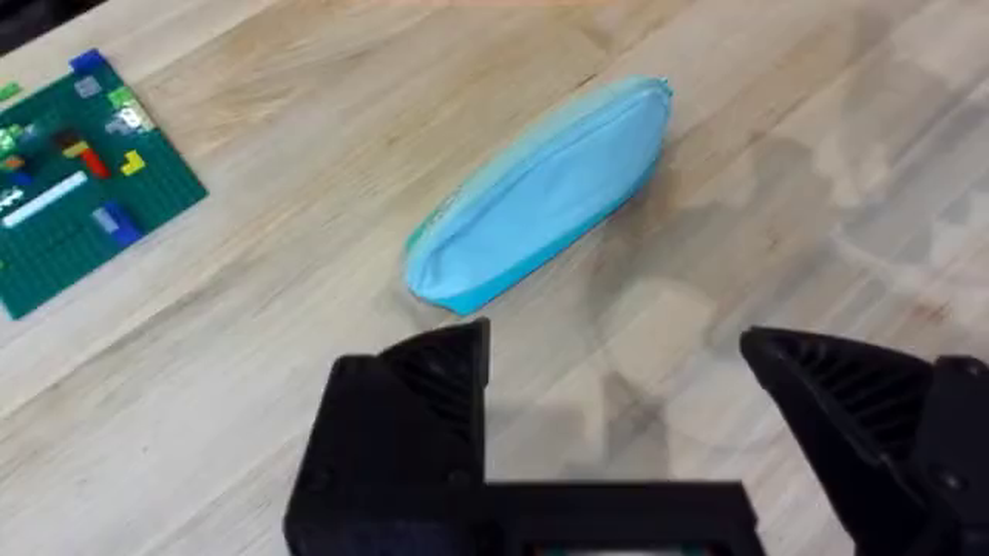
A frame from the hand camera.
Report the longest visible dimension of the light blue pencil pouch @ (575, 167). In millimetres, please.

I'd guess 235mm.

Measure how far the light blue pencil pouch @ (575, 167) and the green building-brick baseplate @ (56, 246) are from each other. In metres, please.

Somewhere around 0.387m.

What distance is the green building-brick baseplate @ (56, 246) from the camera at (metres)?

The depth is 0.420m.

